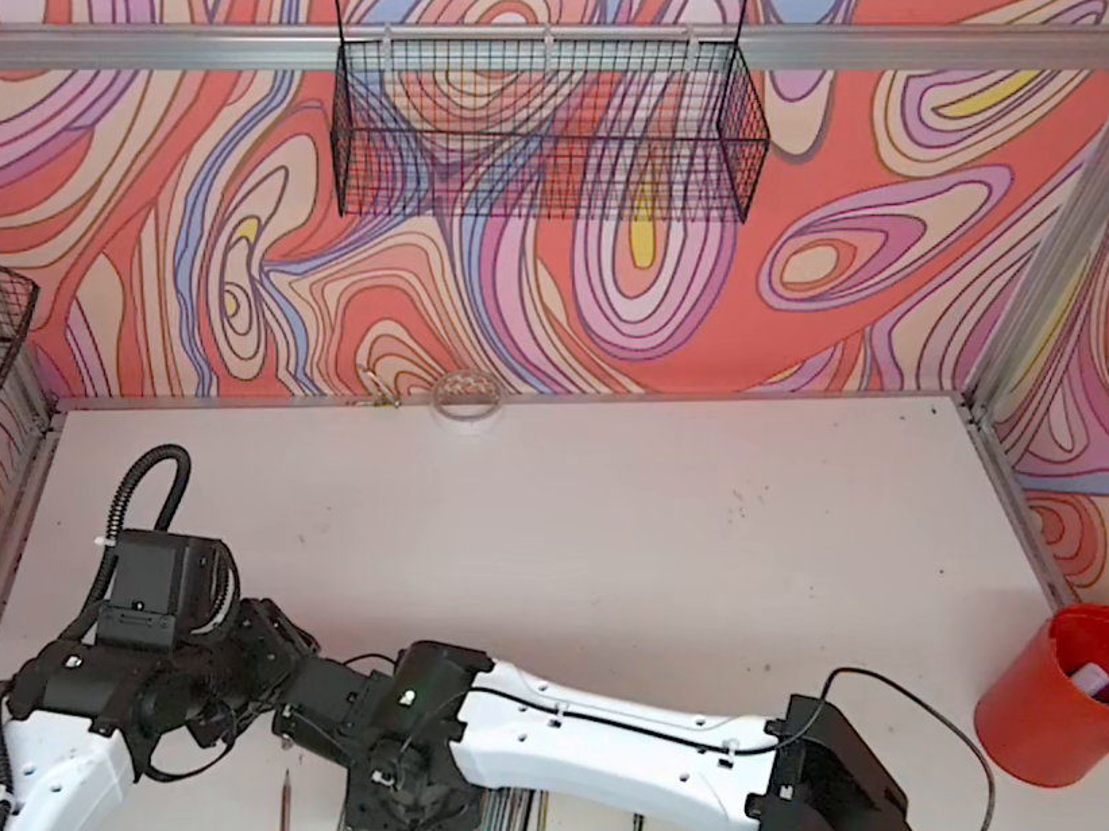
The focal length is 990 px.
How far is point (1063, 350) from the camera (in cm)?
111.1
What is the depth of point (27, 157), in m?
1.01
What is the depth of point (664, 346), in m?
1.21
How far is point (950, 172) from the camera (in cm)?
103.0
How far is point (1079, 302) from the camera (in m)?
1.08
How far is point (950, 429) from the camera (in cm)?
121.4
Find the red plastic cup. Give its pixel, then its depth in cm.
(1057, 711), 82.3 cm
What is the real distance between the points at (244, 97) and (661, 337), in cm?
54.7
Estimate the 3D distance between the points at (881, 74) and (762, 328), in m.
0.32
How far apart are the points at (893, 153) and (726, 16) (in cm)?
24.5
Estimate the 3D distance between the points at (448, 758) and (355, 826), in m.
0.19
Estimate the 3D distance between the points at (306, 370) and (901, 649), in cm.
74.9
